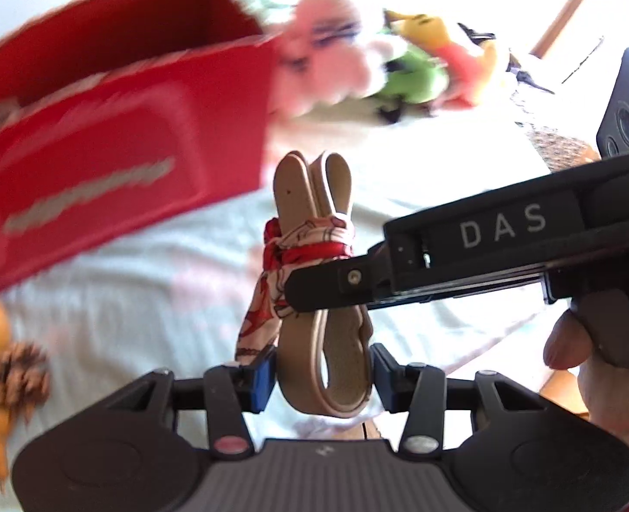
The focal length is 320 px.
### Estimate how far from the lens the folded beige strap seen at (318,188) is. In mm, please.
135 mm or so.

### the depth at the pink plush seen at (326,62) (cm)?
The pink plush seen at (326,62) sits about 24.1 cm away.

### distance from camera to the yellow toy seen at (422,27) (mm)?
Somewhere near 320 mm.

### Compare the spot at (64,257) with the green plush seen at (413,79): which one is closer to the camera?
Going with the spot at (64,257).

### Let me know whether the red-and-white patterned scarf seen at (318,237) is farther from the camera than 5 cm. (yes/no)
yes

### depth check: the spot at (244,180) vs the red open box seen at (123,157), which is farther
That's the spot at (244,180).

